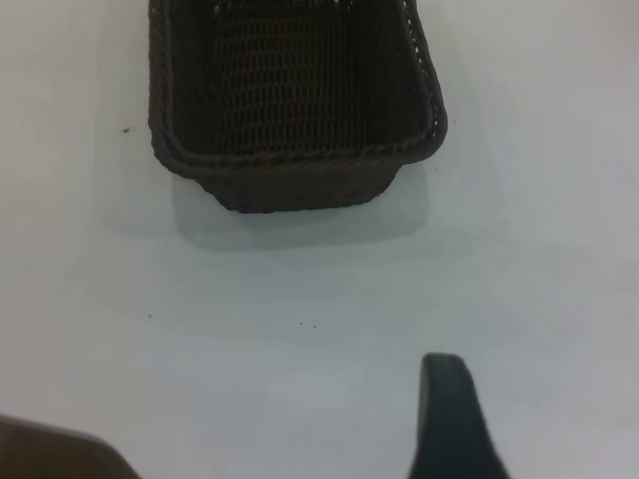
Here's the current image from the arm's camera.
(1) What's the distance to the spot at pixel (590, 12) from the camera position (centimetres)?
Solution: It's 66.6 centimetres away.
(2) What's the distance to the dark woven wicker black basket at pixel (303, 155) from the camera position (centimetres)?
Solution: Looks like 41.0 centimetres.
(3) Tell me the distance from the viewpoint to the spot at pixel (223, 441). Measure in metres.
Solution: 0.423 metres or so.
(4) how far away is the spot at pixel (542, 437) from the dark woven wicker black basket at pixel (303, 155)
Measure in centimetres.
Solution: Approximately 24.8 centimetres.
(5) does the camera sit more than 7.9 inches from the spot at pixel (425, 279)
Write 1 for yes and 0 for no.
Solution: 1
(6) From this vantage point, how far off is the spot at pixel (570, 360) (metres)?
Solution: It's 0.467 metres away.
